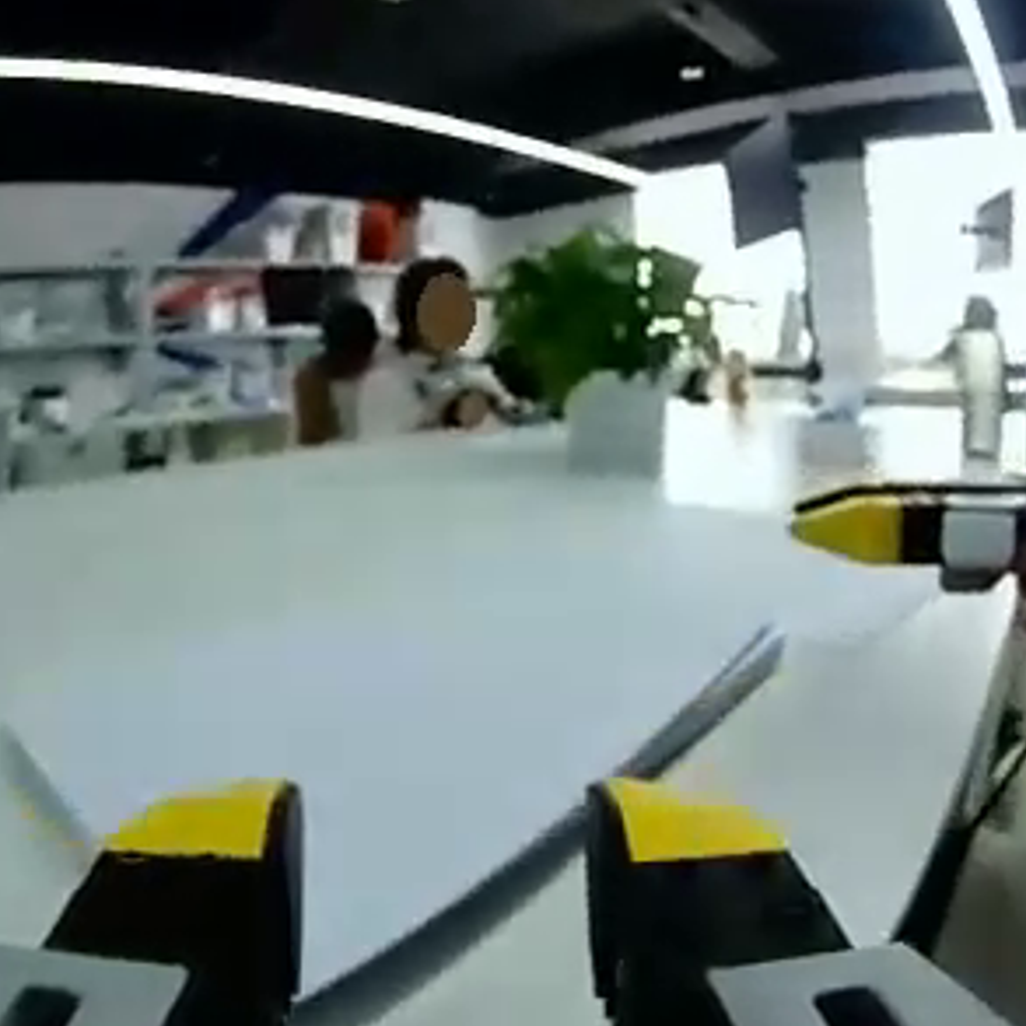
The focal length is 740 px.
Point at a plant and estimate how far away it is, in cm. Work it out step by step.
Pixel: (597, 302)
Edge pixels: (498, 339), (694, 285)
Size in the image = sqrt((694 - 498)**2 + (339 - 285)**2) = 203 px
True size ~ 27.0 cm
Distance = focal length * true size / size in the image = 740 * 27.0 / 203 = 98.4 cm
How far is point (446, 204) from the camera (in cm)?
622.7
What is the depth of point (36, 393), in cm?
461.9
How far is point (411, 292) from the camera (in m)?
2.03
